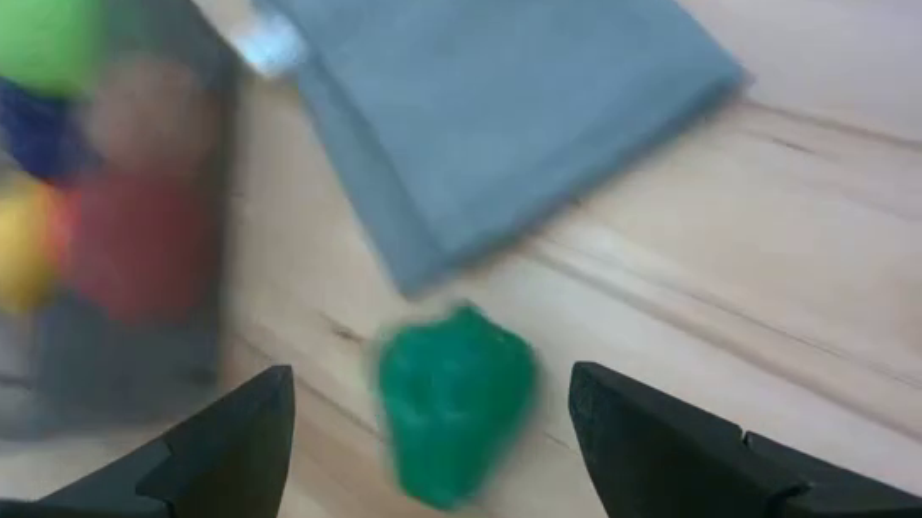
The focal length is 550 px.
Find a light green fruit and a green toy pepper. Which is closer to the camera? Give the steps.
Light green fruit: pixel (31, 24), depth ≈ 20.9 cm
Green toy pepper: pixel (456, 363), depth ≈ 14.5 cm
Depths: 14.5 < 20.9
Closer: green toy pepper
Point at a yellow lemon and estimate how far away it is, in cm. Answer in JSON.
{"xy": [4, 225], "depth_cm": 24.4}
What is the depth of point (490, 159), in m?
0.187
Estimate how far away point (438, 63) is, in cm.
20.6
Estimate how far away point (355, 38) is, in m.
0.224
